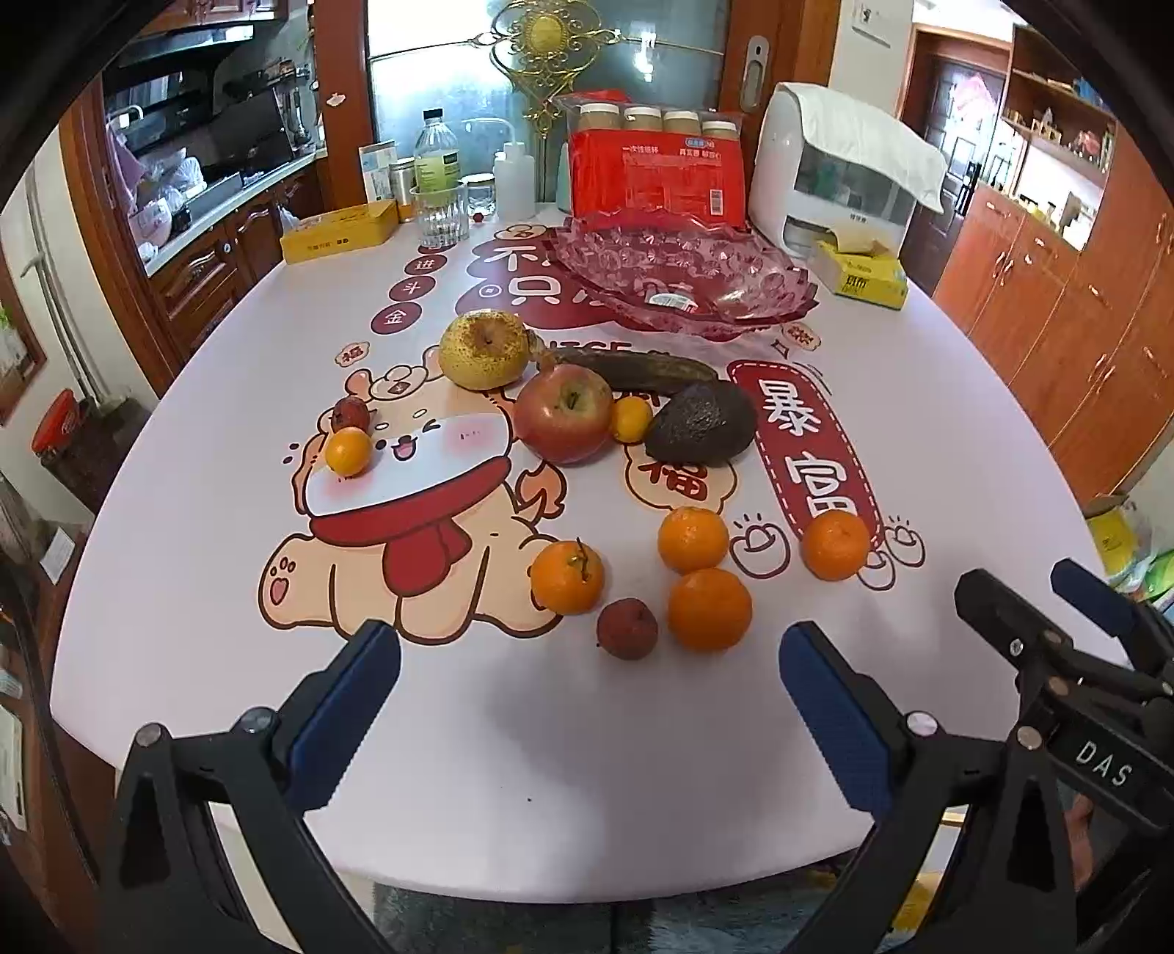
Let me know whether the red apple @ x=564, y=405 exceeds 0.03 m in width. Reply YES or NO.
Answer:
YES.
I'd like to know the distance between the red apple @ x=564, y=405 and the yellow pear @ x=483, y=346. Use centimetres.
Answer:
They're about 9.3 cm apart.
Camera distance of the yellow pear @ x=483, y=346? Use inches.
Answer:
Close to 12.3 in.
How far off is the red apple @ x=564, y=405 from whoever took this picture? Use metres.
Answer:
Close to 0.270 m.
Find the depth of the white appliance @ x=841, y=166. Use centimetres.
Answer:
It's about 44.5 cm away.
